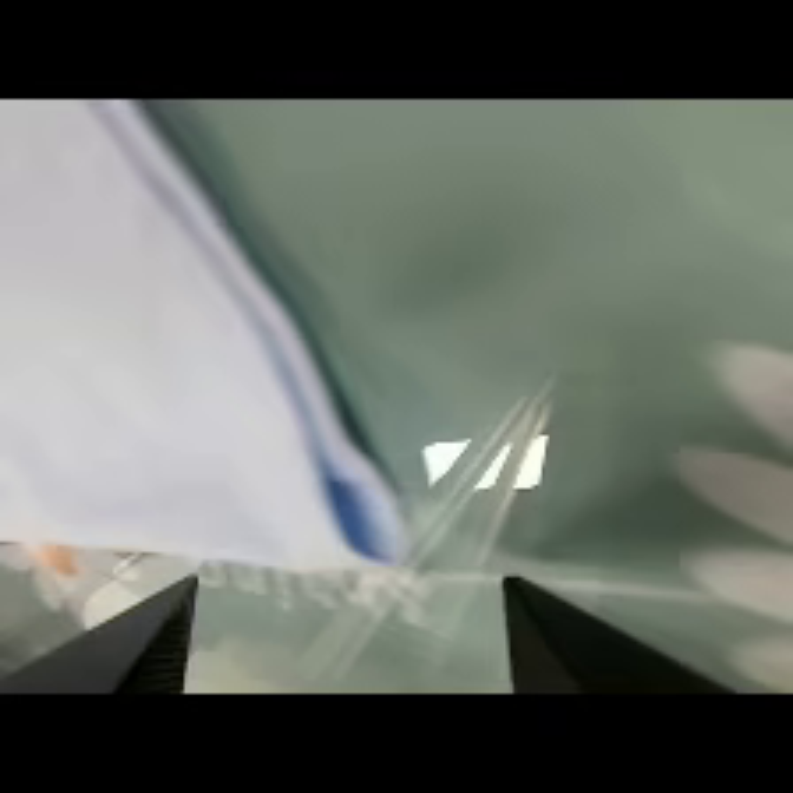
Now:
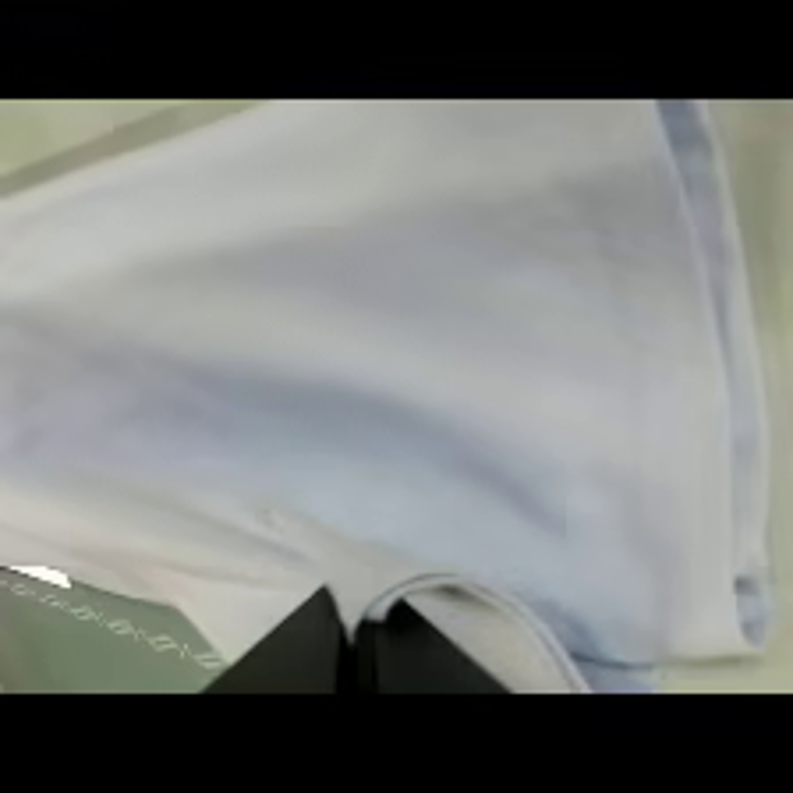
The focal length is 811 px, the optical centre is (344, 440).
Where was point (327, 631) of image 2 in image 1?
on the gripper
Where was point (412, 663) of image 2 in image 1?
on the gripper
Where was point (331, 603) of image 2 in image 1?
on the gripper
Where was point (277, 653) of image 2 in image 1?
on the gripper
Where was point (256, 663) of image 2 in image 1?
on the gripper
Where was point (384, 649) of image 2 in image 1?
on the gripper
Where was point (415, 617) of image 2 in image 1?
on the gripper
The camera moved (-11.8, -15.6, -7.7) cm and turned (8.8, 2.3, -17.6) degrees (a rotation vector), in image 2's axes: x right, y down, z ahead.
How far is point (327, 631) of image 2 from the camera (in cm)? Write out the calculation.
In image 1: it moves with the camera, so can't triangulate
Estimated depth ≈ 15.7 cm
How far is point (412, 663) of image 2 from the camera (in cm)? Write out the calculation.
In image 1: it moves with the camera, so can't triangulate
Estimated depth ≈ 14.2 cm
